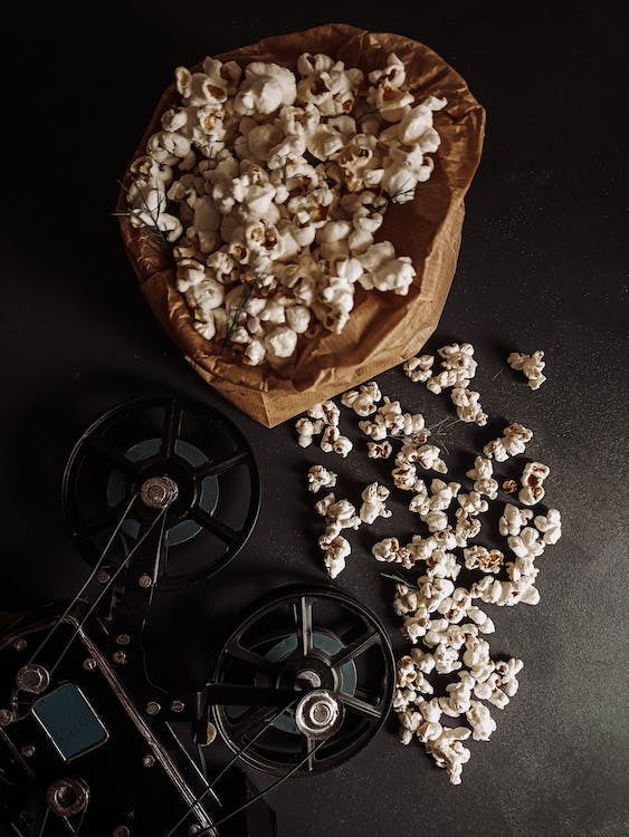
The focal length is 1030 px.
**Any idea how wide the brown paper bag at (x=403, y=229) is (millimeters)?**
232 mm

**Width across the film reel at (x=163, y=478), please. [millimeters]**
144 mm

**Judging by the image, how wide do you think the reel hub at (x=318, y=714) is (millimeters)?**
33 mm

